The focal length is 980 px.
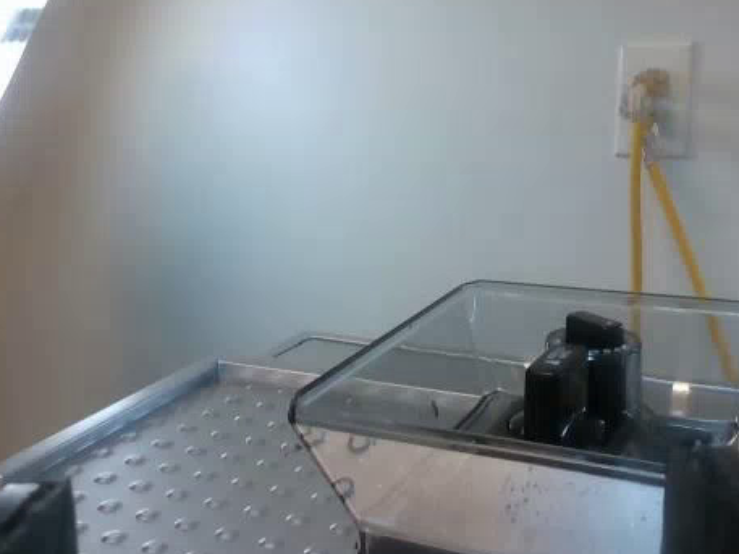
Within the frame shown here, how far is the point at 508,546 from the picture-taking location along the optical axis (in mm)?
297

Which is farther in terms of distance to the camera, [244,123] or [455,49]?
[244,123]

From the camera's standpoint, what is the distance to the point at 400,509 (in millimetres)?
309

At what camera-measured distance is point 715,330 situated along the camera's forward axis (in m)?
0.394

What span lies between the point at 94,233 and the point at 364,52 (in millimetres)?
538

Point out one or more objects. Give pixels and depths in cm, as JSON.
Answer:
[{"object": "white socket plate", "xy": [654, 97], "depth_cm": 111.4}]

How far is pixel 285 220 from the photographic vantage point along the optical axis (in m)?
1.358

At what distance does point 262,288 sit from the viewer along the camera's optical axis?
1.395 m

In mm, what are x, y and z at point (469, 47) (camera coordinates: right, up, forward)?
(120, 276, 1201)

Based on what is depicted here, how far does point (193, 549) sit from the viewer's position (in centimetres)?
33.9

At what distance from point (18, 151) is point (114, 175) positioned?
195mm

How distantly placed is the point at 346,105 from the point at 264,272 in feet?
0.874

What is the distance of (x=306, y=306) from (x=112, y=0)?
1.699 ft

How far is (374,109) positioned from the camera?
4.161 ft

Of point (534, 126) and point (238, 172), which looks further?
point (238, 172)

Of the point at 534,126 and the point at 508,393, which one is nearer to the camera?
the point at 508,393

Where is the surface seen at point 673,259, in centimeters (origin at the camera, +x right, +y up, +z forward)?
(34.6, 2.0, 113.5)

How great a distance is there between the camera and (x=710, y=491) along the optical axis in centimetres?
9.8
